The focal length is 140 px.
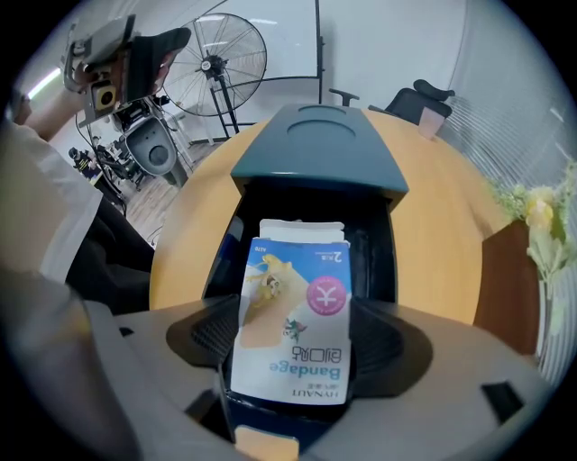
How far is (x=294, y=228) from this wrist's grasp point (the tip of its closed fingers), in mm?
58

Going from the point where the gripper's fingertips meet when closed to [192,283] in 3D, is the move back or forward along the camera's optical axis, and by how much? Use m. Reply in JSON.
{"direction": "forward", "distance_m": 0.024}

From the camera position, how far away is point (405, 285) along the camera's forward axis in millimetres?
113

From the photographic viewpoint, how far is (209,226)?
0.167 metres

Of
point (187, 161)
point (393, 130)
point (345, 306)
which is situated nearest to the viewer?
point (345, 306)

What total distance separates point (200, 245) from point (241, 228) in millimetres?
83

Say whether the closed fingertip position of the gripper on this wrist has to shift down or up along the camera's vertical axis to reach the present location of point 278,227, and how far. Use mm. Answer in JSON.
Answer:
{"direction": "up", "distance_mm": 56}

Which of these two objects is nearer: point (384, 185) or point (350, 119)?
point (384, 185)

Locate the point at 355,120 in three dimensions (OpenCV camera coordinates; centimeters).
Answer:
(9.9, -17.3, 16.6)

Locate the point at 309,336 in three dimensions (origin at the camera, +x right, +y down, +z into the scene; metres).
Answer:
(0.012, 0.071, 0.078)

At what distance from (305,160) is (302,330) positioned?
0.135m

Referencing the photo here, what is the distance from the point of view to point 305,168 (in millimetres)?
107

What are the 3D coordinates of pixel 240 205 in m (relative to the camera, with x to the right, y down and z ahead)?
(-0.046, -0.022, 0.114)

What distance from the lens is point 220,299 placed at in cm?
7.0

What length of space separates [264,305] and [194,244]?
0.429 feet

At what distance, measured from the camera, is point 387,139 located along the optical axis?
0.866ft

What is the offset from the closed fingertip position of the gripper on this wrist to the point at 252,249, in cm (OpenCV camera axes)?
(-2.5, -3.8, 0.1)

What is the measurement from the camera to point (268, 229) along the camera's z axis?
12.6cm

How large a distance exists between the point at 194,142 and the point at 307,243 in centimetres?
293.0

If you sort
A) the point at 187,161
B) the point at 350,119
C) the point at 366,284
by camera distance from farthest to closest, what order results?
the point at 187,161 > the point at 350,119 > the point at 366,284

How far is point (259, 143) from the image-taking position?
0.133m

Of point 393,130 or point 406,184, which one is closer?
point 406,184

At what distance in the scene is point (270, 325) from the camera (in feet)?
0.272

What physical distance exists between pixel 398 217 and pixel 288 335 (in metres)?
0.184

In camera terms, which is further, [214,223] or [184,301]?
[214,223]

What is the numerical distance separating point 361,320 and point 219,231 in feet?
0.563

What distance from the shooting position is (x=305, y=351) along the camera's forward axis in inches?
2.86
